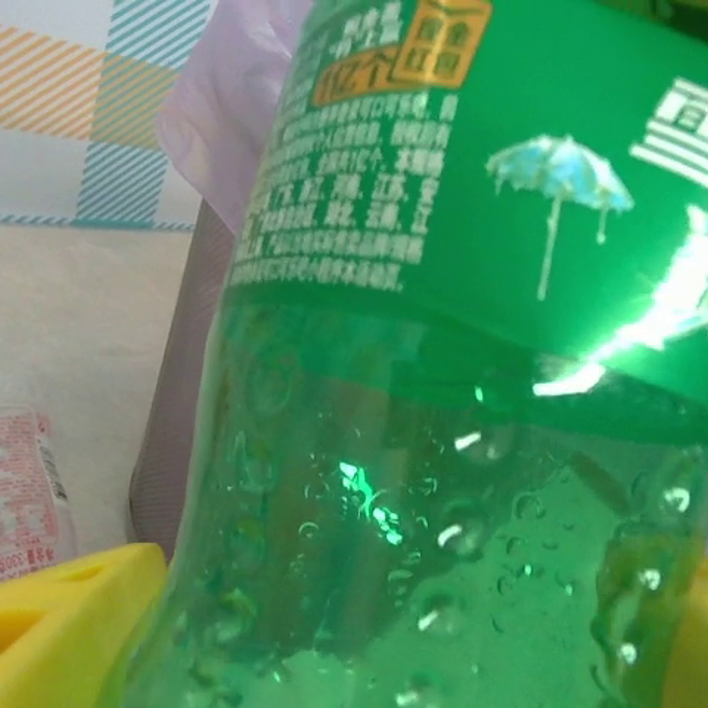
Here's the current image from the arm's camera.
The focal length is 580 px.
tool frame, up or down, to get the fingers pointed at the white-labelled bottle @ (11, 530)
down
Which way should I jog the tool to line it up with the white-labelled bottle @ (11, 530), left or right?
left
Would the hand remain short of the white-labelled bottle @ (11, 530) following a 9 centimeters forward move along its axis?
yes
